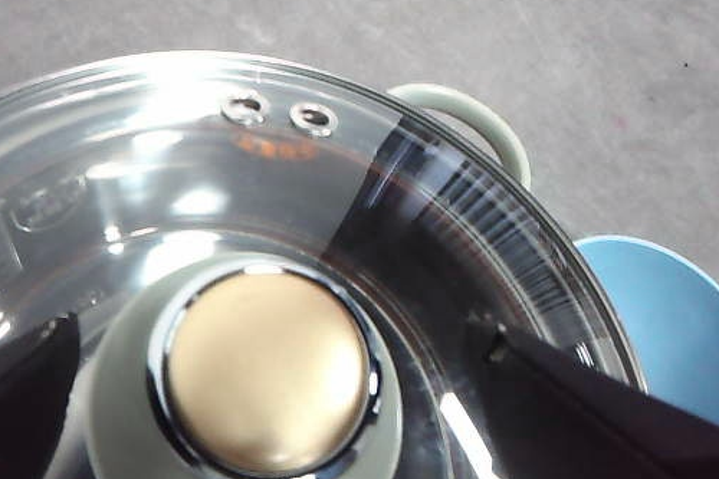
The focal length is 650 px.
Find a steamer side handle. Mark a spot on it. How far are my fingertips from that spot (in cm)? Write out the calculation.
Where the fingertips would meet: pixel (271, 329), depth: about 13.3 cm
Steamer side handle: pixel (478, 117), depth: about 26.2 cm
Forward = object depth - fingertip depth = 26.2 - 13.3 = 12.9 cm
Right of the fingertips: about 8.3 cm
Down from the fingertips: about -5.9 cm
Distance = sqrt(forward^2 + right^2 + down^2) = sqrt(12.9^2 + 8.3^2 + (-5.9)^2) = 16.4 cm
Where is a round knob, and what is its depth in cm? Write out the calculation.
Location: (262, 377)
Edges: (196, 300), (342, 447)
Size in the image = sqrt((342 - 196)^2 + (447 - 300)^2) = 207 px
True size: about 4.0 cm
Depth = focal length * true size / size in the image = 650 * 4.0 / 207 = 12.6 cm
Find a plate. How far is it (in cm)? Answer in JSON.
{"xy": [666, 298], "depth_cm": 32.5}
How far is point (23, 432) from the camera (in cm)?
10.7
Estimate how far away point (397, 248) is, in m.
0.250
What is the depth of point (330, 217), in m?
0.252
